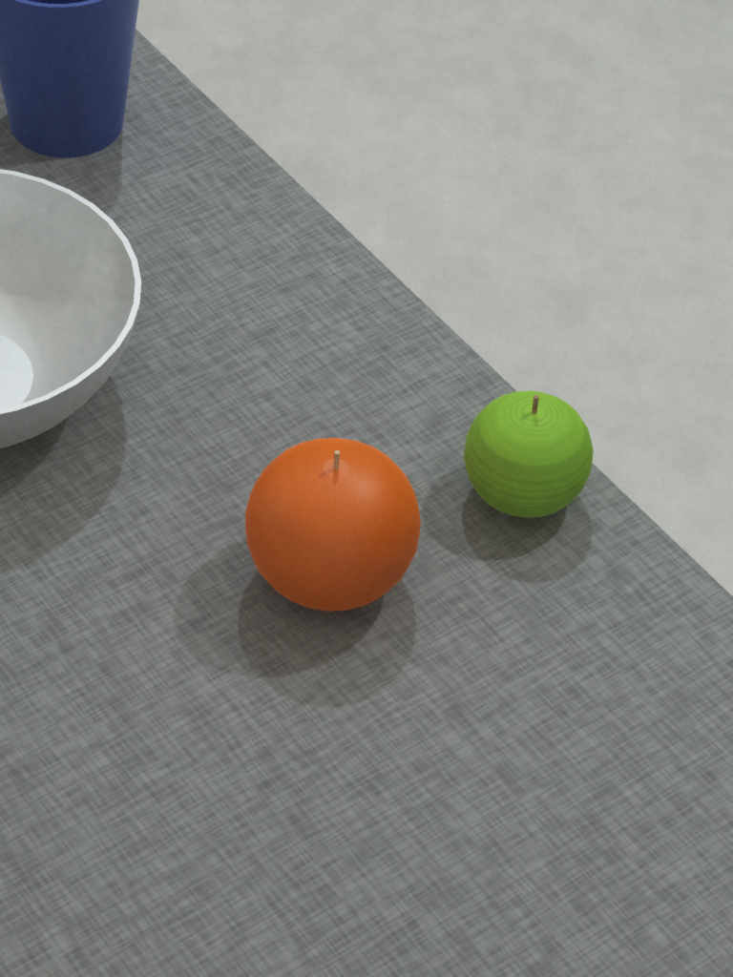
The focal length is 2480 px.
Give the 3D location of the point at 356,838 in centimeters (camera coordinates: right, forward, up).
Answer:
(-0.4, 107.1, -15.1)

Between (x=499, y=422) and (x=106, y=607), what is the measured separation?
205mm

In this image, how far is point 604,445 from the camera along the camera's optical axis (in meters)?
2.230

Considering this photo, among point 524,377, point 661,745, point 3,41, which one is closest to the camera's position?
point 661,745

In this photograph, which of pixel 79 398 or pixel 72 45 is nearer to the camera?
pixel 79 398

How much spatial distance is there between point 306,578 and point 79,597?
0.115m

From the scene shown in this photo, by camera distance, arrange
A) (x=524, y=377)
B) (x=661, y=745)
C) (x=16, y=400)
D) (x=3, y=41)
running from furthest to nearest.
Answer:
(x=524, y=377) > (x=3, y=41) > (x=16, y=400) > (x=661, y=745)

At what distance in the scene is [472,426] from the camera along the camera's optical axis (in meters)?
1.191

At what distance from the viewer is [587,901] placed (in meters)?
1.055

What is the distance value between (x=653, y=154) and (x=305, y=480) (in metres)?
1.481

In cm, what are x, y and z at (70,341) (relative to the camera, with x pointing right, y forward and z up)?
(-15.1, 125.9, 7.5)

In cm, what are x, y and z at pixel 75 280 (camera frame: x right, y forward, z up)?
(-14.9, 126.8, 10.7)

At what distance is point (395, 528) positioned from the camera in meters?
1.119

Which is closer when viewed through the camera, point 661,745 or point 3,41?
point 661,745

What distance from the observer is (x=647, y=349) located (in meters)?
2.320

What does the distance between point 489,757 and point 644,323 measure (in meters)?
1.287

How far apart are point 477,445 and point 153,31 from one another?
1541mm

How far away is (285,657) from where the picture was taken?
1.139m

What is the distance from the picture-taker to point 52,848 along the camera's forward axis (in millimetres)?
1059

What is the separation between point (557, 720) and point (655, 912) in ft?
0.355

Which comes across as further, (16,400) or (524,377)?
(524,377)

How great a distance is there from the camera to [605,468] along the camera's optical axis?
2209 millimetres

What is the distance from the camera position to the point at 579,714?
1.125m
